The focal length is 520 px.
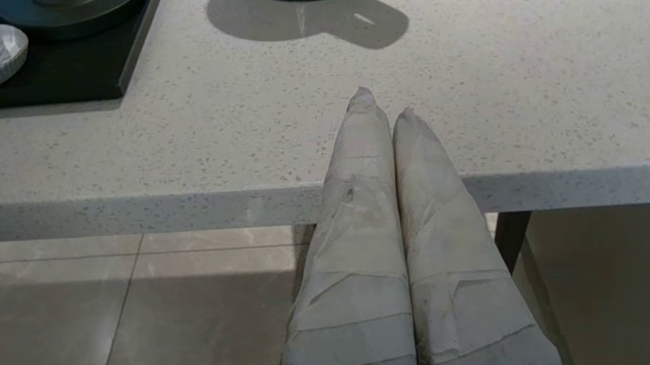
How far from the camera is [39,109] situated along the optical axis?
373 mm

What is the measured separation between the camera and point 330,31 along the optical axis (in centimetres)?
42.1

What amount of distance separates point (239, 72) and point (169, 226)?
0.131m

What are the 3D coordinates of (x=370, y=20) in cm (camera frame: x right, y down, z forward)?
(3.9, -13.9, 42.9)

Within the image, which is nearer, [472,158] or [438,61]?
[472,158]

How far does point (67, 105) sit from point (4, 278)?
1060 millimetres

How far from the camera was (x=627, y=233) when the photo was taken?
0.768 m

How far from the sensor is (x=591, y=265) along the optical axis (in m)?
0.871

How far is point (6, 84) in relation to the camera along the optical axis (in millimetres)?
397

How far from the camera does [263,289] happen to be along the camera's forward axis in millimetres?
1179

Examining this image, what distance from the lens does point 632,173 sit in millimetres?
309

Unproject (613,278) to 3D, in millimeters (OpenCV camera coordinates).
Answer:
(466, 155, 810)

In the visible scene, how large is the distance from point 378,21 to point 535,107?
0.156 metres

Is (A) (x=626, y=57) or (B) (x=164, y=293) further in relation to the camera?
(B) (x=164, y=293)

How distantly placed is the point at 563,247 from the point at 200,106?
2.707 feet

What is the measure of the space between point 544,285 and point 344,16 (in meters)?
0.836

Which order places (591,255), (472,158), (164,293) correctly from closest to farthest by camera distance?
(472,158) → (591,255) → (164,293)

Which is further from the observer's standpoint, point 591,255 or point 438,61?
point 591,255

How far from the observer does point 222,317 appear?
1.133 meters

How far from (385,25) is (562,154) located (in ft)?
0.613

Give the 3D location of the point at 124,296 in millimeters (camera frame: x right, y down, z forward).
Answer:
(-452, 255, 1177)

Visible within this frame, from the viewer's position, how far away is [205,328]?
3.668 ft

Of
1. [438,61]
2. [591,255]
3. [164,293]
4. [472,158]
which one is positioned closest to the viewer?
[472,158]
